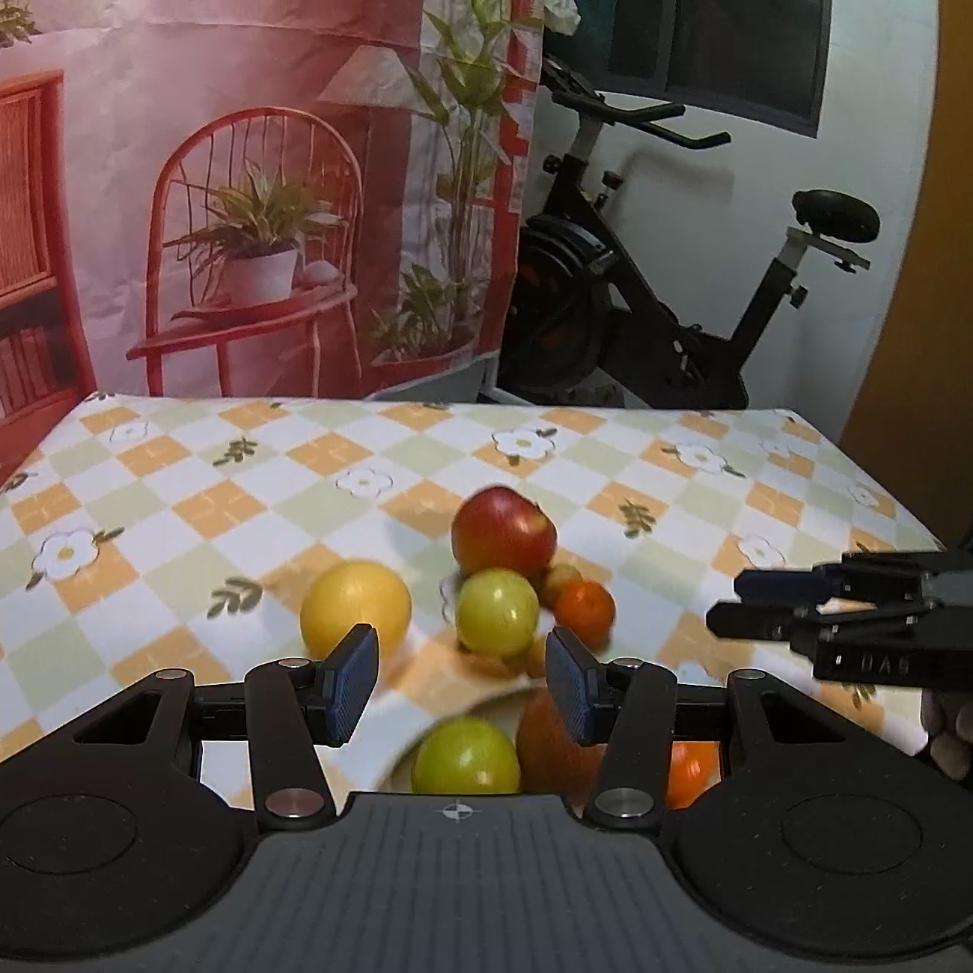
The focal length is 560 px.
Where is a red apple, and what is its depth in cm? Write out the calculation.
Location: (501, 528)
Opposite edges: (451, 530), (555, 531)
Apparent size = sqrt((555 - 451)^2 + (531 - 530)^2) = 104 px
Actual size ≈ 6.0 cm
Depth = focal length * actual size / apparent size = 560 * 6.0 / 104 = 32.3 cm
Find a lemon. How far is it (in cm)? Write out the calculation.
Location: (351, 593)
Opposite edges: (301, 606), (410, 614)
Apparent size = sqrt((410 - 301)^2 + (614 - 606)^2) = 109 px
Actual size ≈ 5.5 cm
Depth = focal length * actual size / apparent size = 560 * 5.5 / 109 = 28.3 cm
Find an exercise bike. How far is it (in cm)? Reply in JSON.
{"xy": [567, 329], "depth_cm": 139.5}
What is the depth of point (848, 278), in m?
1.076
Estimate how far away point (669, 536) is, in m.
0.406
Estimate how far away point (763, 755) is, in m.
0.064
